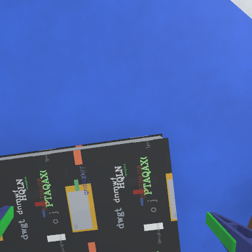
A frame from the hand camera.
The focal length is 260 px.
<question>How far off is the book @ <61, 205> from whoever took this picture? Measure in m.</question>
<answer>It's about 0.208m away.</answer>
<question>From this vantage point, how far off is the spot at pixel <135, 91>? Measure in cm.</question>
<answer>Roughly 22.3cm from the viewpoint.</answer>
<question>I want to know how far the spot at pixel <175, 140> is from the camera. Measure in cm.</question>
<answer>It's about 23.2cm away.</answer>
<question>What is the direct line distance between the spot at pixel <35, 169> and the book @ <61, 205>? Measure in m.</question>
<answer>Roughly 0.038m.</answer>
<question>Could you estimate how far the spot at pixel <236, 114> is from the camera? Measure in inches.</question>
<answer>Maybe 9.2in.</answer>
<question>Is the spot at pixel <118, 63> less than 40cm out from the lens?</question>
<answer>yep</answer>
